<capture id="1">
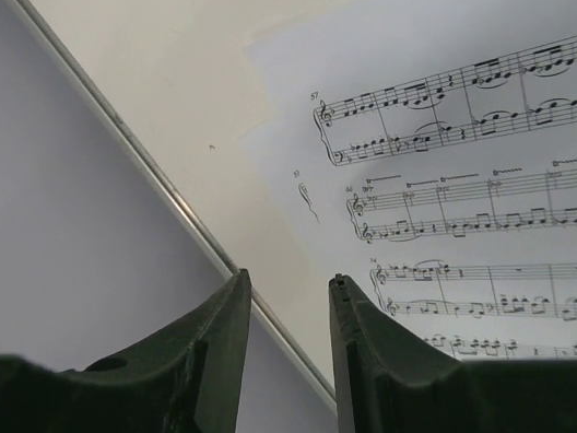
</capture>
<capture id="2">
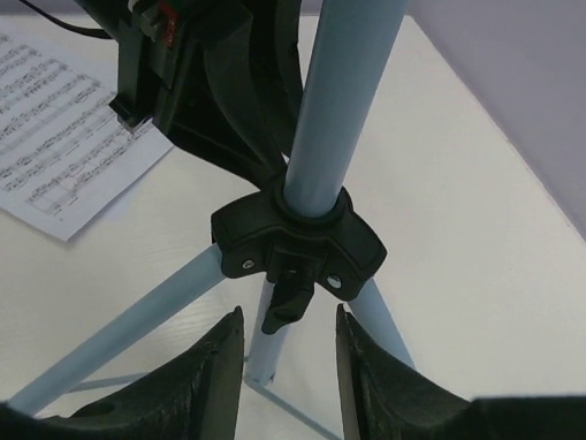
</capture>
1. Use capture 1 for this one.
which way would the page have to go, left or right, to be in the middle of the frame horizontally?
left
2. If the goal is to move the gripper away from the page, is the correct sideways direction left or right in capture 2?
right
